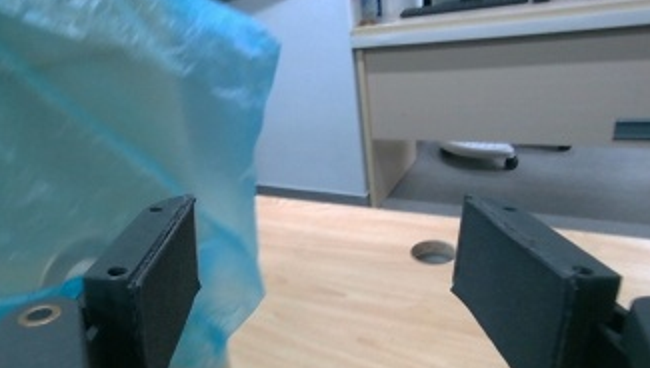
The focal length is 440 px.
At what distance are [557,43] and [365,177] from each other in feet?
2.606

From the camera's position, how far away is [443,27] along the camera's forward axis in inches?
56.04

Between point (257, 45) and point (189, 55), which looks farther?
point (257, 45)

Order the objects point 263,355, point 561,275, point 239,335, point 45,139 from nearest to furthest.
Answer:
point 561,275, point 45,139, point 263,355, point 239,335

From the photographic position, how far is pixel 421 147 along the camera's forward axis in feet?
7.885

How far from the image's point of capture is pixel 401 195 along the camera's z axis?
194.7 centimetres

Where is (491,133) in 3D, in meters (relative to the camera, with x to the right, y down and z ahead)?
(0.557, -0.171, 1.516)

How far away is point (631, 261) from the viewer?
447 millimetres

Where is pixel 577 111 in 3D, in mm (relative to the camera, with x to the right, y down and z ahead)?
(756, -219, 1371)

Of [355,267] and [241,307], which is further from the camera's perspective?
[355,267]

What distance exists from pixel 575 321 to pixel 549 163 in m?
2.193

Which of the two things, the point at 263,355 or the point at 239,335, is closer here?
the point at 263,355

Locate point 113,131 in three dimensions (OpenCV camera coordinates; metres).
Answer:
(-0.074, -0.019, 0.146)

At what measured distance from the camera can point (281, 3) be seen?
1624mm

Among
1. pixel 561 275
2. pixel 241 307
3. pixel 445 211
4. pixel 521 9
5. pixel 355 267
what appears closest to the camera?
pixel 561 275

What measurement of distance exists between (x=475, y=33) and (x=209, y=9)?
1370mm

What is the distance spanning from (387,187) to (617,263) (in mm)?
1490

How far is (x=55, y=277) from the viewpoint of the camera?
14.3cm

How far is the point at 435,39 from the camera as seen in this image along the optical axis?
4.750 feet

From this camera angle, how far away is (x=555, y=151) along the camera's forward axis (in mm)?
2143

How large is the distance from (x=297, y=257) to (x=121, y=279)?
18.29 inches

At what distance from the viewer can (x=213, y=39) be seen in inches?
6.71

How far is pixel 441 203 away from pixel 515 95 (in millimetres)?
554
